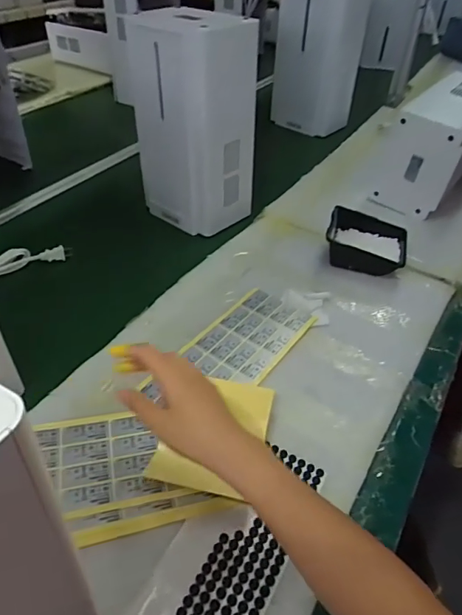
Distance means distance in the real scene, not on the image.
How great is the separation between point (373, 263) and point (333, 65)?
666 millimetres

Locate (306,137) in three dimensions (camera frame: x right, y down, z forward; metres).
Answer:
(0.212, -0.476, 1.311)

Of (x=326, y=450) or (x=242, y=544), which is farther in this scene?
(x=326, y=450)

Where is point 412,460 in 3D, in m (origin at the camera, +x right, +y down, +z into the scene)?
(0.219, 0.184, 0.564)

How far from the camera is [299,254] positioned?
2.822ft

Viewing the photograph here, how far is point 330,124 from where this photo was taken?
130.2cm

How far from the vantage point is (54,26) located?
1641 mm

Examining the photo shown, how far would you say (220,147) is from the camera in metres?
0.82

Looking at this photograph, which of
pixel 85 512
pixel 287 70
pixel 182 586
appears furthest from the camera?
pixel 287 70

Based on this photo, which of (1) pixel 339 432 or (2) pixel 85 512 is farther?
(1) pixel 339 432

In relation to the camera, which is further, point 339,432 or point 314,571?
point 339,432

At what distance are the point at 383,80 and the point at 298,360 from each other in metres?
1.24

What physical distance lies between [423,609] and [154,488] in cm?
27.8

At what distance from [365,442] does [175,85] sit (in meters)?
0.61

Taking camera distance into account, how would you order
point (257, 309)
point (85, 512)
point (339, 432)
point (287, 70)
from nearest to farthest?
point (85, 512), point (339, 432), point (257, 309), point (287, 70)

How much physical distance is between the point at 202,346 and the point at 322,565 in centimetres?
35.0

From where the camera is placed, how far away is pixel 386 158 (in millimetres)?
1005

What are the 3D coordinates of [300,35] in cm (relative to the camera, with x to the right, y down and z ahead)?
(17.6, -69.5, 119.2)

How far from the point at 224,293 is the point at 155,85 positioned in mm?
370

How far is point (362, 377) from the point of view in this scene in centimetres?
63.0

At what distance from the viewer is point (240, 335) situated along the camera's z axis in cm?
69.1

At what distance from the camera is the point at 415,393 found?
640mm

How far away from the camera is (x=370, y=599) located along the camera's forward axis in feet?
1.20
